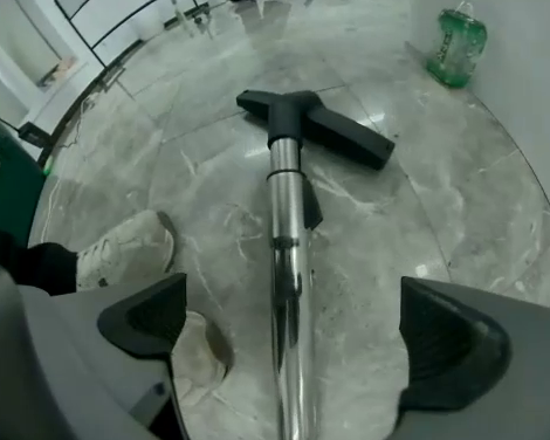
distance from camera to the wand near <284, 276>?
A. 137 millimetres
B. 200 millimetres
A
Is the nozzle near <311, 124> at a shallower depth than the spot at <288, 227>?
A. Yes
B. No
B
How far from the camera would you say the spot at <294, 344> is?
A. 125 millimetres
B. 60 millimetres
A
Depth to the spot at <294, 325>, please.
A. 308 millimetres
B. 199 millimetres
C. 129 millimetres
C
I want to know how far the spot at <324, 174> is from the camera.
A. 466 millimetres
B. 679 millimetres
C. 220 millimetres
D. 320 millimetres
C
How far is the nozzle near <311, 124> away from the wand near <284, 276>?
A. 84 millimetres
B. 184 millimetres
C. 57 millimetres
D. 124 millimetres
B
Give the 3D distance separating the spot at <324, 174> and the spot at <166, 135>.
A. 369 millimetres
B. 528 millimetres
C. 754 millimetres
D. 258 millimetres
A
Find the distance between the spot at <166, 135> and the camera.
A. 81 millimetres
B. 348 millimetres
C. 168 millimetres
B
